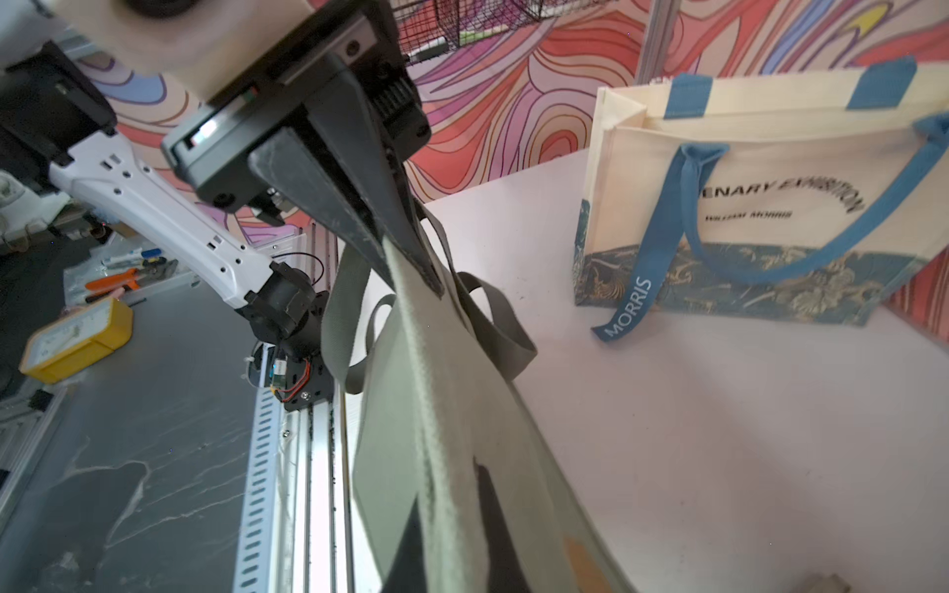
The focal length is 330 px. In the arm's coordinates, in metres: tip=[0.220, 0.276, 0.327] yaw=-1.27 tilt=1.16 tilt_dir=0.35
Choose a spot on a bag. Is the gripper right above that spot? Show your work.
Bag: at (796, 169)
Spot straight below the gripper: (461, 485)
Gap right in the picture ≈ 0.313 m
Gap up in the picture ≈ 0.274 m
Picture right, in the arm's axes = (cos(yaw), sin(yaw)) = (cos(-1.27), sin(-1.27)) = (0.296, -0.955)
Picture up, in the arm's axes = (-sin(yaw), cos(yaw)) = (0.955, 0.296)
Move = gap right × picture right + gap up × picture up = 0.313 × (0.296, -0.955) + 0.274 × (0.955, 0.296) = (0.354, -0.218) m
Goal = tip + move = (0.220, 0.276) + (0.354, -0.218) = (0.574, 0.058) m
Length of the move = √(0.354² + (-0.218)²) = 0.416 m
Lined up (within 0.02 m)? 0.416 ≥ 0.02, so no
